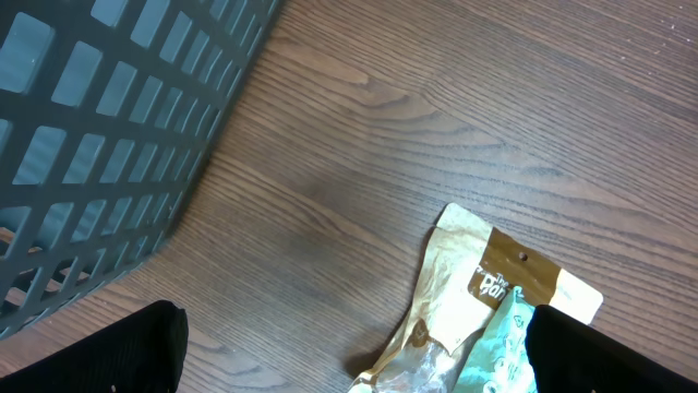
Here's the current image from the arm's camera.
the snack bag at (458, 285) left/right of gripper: right
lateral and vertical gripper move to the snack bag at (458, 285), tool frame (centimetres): right 9.3 and down 12.9
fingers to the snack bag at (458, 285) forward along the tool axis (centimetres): 16.9
